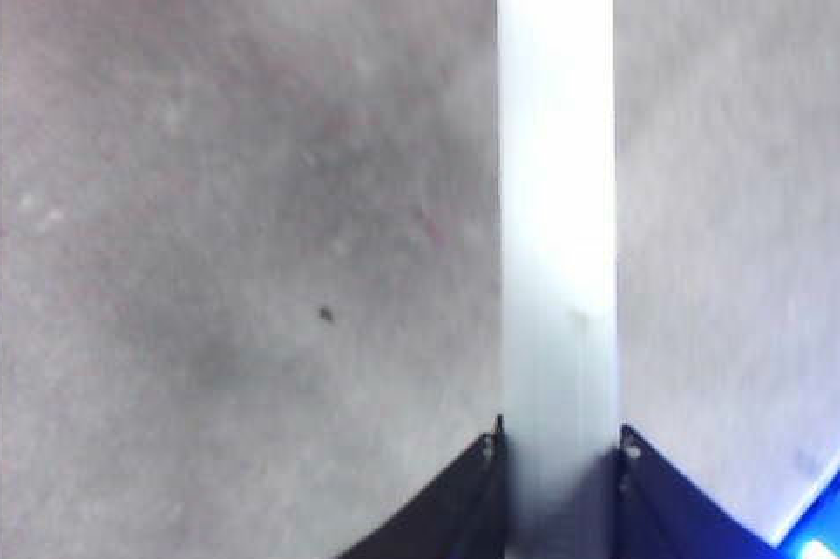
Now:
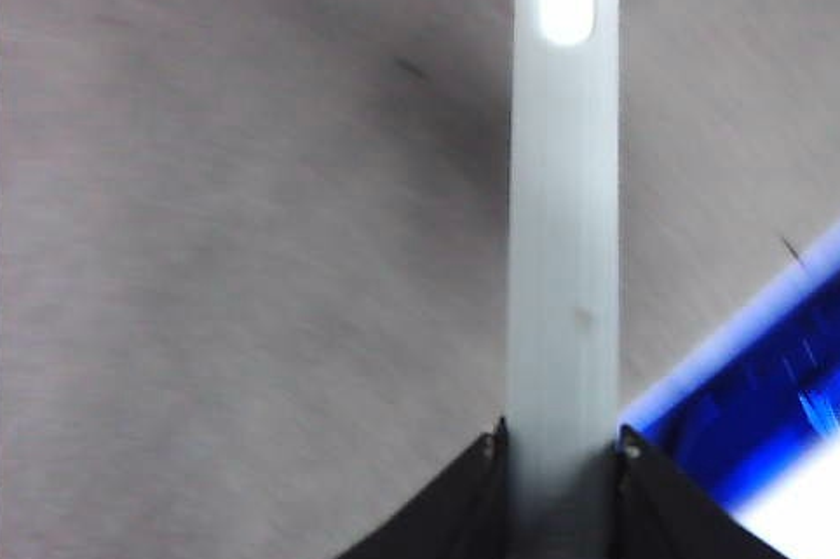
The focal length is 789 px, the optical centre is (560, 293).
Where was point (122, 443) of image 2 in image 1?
out of view
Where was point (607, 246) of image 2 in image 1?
moved
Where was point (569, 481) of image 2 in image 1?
moved
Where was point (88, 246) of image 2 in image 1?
out of view
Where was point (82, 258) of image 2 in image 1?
out of view
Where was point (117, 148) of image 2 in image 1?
out of view
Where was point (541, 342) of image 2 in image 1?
moved
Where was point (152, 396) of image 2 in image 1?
out of view
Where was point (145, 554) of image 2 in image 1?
out of view
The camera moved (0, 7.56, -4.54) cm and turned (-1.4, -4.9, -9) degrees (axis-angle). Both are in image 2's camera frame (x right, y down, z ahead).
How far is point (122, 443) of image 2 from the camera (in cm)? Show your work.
In image 1: out of view, so can't triangulate
Estimated depth ≈ 29.7 cm
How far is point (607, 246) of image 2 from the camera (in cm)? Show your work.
In image 1: it moved, so can't triangulate
Estimated depth ≈ 12.1 cm
